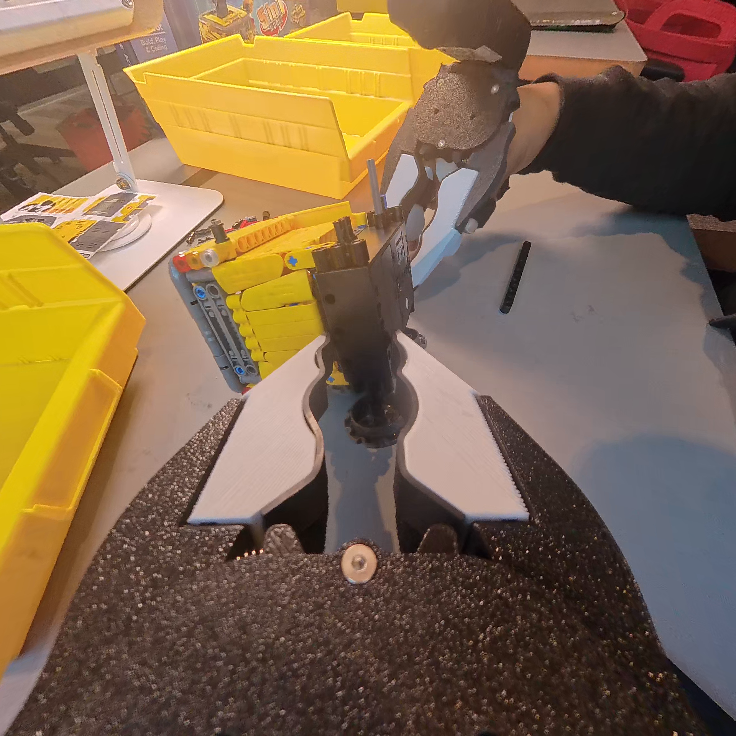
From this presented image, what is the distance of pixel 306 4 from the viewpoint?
0.535 meters

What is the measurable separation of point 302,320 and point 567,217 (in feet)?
1.196

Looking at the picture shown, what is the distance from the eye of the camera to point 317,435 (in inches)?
3.24

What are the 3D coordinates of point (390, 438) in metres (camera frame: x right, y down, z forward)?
(0.012, 0.036, 0.157)

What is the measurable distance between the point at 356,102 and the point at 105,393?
1.690ft

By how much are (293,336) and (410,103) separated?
458 mm

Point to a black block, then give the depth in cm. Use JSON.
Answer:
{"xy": [358, 294], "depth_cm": 12.7}

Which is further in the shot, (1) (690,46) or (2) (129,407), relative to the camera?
(1) (690,46)

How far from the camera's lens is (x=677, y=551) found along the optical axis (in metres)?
0.167

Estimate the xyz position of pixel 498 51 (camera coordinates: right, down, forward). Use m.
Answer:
(0.082, -0.200, 0.195)

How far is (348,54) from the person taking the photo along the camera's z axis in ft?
1.400

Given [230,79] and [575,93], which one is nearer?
[575,93]

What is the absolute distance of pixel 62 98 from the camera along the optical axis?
1907mm

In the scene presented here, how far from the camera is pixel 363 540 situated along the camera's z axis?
0.172 m

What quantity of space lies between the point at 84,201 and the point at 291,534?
52.9cm

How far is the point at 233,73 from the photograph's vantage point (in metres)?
0.474

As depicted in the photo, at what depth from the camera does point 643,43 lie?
700 mm

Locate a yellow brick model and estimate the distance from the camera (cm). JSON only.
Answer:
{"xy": [270, 294], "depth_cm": 14.3}

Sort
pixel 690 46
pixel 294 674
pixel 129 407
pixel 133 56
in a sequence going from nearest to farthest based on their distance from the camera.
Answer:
pixel 294 674
pixel 129 407
pixel 133 56
pixel 690 46

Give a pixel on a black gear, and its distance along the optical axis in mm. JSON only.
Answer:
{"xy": [370, 426], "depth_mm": 155}

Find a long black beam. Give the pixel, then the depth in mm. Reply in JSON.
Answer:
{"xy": [515, 275], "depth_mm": 287}

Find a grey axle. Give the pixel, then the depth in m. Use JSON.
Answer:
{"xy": [372, 187], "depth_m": 0.176}

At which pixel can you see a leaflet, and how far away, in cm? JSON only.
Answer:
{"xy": [79, 215], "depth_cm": 35.7}
